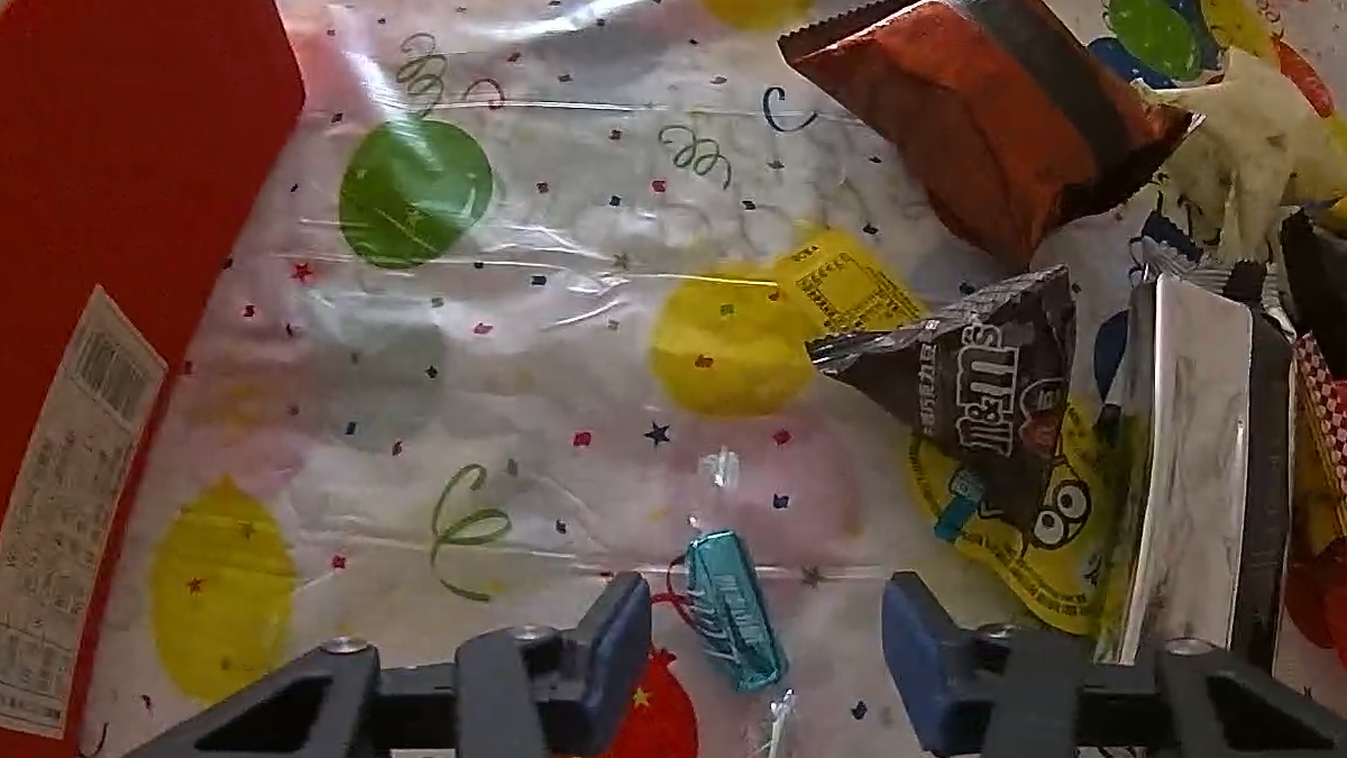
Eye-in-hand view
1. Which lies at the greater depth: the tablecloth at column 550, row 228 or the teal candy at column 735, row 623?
the tablecloth
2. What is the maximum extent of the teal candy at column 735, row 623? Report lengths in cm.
3.5 cm
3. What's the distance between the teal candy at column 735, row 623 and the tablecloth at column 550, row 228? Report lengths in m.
0.113 m
